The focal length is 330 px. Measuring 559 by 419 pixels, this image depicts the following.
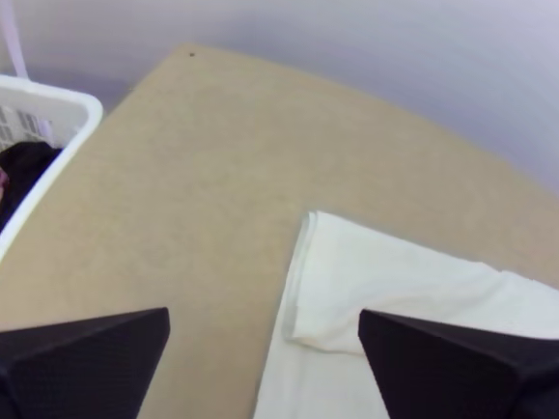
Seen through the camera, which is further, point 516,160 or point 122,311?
point 516,160

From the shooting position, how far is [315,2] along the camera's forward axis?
1.140 ft

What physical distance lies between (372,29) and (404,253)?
277 millimetres

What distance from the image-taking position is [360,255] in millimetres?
246

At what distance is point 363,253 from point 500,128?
332 mm

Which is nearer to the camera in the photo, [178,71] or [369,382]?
[369,382]

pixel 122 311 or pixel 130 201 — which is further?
pixel 130 201

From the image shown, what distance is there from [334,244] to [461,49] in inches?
12.04

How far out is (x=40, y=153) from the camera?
34.9 centimetres

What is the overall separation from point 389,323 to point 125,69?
565mm

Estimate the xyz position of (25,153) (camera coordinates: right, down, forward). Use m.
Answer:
(-0.348, -0.086, 0.358)

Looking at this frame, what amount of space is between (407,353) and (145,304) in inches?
6.86

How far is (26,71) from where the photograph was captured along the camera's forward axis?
51.3 centimetres

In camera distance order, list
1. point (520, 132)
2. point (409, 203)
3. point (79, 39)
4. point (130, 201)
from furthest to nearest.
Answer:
point (79, 39), point (520, 132), point (409, 203), point (130, 201)

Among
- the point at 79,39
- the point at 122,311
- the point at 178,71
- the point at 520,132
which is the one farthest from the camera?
the point at 79,39

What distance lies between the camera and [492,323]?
0.756 ft

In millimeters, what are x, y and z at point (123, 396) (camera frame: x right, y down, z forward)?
(-40, 48, 69)

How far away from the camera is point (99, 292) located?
7.73 inches

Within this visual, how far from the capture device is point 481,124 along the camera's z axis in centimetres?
40.1

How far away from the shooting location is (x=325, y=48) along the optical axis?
0.39 meters

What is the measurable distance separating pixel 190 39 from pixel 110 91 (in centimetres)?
21.2

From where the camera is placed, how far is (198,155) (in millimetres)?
277

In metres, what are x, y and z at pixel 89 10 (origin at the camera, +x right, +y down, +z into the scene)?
(-0.294, -0.326, 0.397)
